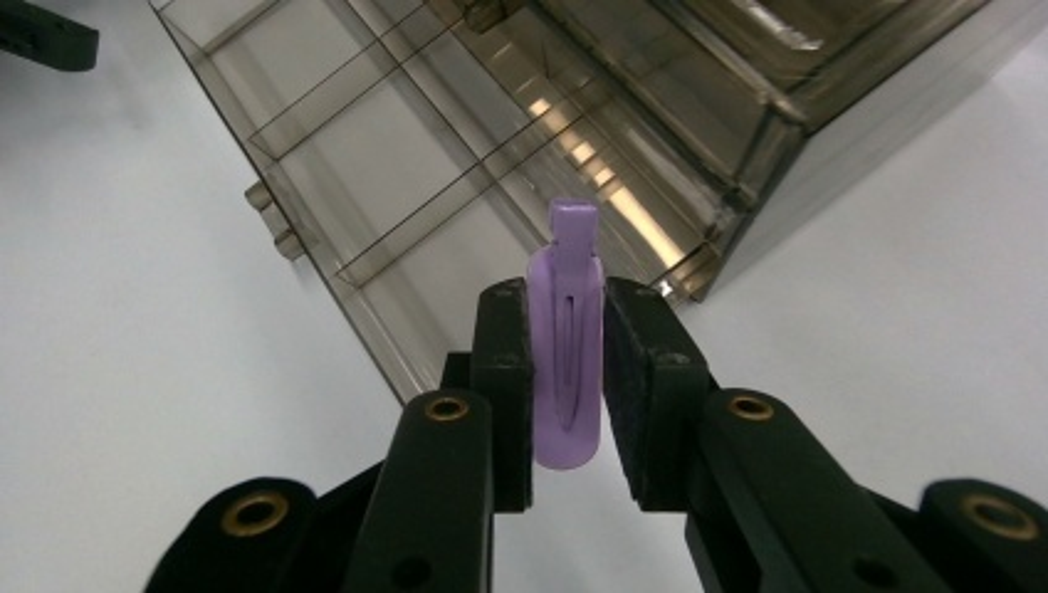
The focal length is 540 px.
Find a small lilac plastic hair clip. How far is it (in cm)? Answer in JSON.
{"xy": [564, 359], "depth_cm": 9.9}
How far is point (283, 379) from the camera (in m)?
0.195
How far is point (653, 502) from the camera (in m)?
0.081
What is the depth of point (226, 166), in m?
0.225
